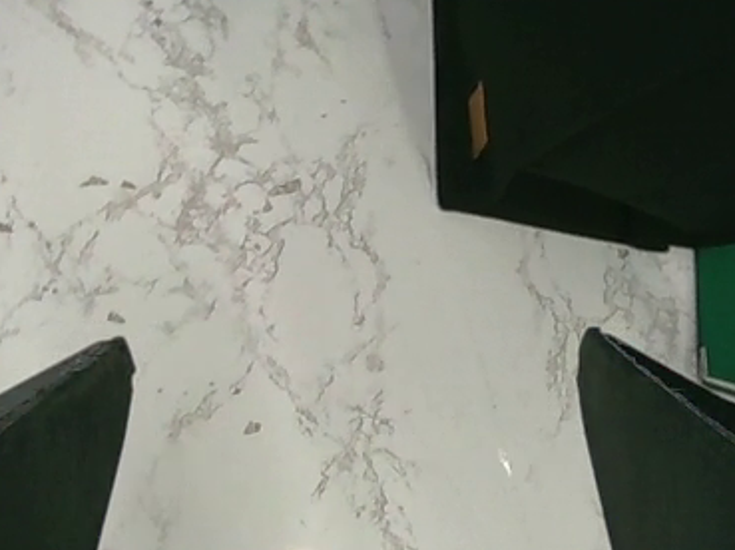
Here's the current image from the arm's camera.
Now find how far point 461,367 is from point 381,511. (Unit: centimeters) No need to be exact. 11 cm
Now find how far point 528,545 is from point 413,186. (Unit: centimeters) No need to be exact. 26 cm
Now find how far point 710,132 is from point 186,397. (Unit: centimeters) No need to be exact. 35 cm
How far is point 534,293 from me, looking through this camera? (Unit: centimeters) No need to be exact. 59 cm
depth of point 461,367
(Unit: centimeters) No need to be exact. 54 cm
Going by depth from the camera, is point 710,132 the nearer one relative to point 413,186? Yes
